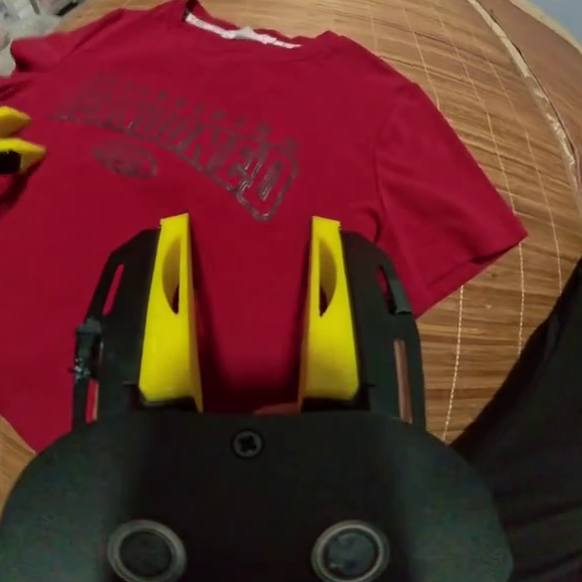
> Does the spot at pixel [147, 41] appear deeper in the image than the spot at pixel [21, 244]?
yes
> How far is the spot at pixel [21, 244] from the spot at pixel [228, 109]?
That's roughly 24.9 cm.
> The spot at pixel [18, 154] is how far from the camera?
It's 16.8 cm away.
